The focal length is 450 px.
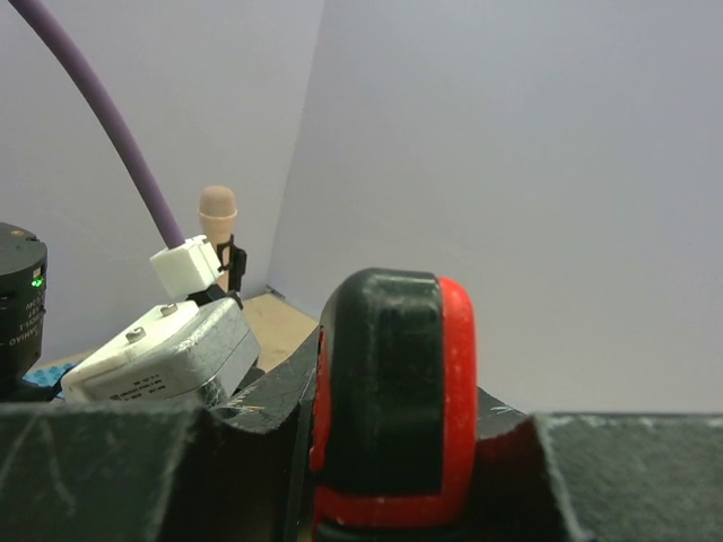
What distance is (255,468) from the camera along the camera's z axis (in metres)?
0.032

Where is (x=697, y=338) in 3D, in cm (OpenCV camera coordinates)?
(44.8, 8.3, 60.1)

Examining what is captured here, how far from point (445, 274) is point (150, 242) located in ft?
1.627

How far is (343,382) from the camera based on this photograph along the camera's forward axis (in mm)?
57

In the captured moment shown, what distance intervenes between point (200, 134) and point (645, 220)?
2.230 ft

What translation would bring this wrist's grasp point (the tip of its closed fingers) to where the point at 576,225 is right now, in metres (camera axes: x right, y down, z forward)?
(0.306, -0.096, 0.504)

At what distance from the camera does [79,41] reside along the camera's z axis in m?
0.526

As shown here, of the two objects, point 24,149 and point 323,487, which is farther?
point 24,149

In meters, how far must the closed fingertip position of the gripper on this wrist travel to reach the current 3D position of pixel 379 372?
0.094

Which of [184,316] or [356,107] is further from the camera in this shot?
[356,107]

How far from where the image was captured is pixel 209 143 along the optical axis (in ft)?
2.414

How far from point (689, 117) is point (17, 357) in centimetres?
70.8

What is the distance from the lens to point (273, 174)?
2.917 feet

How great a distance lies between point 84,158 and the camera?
583 millimetres

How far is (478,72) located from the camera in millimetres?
684

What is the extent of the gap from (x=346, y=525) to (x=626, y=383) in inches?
28.60

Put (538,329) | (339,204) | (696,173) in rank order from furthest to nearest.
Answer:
1. (339,204)
2. (538,329)
3. (696,173)

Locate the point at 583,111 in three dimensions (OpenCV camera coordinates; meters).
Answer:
(0.300, -0.234, 0.619)

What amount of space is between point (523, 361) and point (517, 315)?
8.0 centimetres

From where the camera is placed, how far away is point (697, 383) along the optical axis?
0.612 metres

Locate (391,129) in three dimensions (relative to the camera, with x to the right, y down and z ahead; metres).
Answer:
(0.037, -0.261, 0.780)

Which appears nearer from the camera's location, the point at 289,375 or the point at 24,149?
the point at 289,375

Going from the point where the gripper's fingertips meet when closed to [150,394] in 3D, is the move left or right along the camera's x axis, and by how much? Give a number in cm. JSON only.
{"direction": "left", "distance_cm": 6.5}

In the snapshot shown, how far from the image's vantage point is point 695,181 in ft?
1.863

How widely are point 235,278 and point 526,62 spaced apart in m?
0.530

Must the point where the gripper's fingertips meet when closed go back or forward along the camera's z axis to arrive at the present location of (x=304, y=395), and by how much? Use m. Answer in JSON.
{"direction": "back", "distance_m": 0.065}

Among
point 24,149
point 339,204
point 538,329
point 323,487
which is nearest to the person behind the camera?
point 323,487
